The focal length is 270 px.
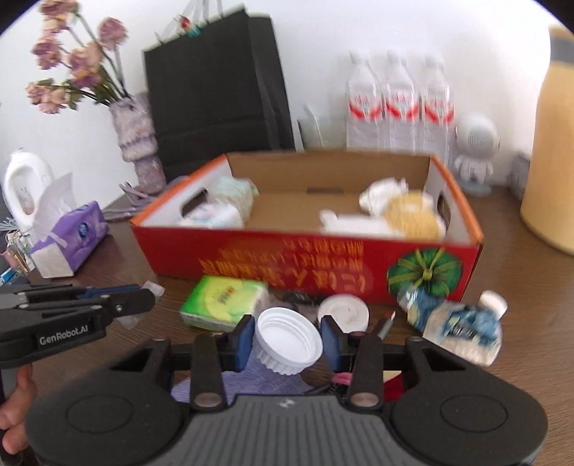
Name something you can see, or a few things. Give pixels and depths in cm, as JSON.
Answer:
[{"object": "white screw cap", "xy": [289, 340], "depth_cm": 12.9}]

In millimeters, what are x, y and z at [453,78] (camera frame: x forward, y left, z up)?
(317, -288, 314)

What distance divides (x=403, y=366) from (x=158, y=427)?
7.8cm

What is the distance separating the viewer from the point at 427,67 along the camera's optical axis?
30.7 cm

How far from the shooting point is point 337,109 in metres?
0.432

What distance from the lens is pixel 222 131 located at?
1.346 ft

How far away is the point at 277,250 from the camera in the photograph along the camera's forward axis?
207mm

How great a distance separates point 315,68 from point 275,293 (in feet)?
1.345

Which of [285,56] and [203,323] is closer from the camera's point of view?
[203,323]

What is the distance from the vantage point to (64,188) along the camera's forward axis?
0.336 meters

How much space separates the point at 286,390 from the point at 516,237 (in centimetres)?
33.5

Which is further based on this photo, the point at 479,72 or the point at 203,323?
the point at 479,72

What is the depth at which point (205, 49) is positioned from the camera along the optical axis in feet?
1.067

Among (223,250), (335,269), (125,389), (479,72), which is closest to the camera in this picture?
(125,389)

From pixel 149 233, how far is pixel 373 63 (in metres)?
0.422

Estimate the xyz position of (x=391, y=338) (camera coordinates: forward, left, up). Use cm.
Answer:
(18.6, -7.9, -6.1)

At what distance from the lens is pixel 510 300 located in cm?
18.5

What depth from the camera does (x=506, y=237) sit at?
258 millimetres
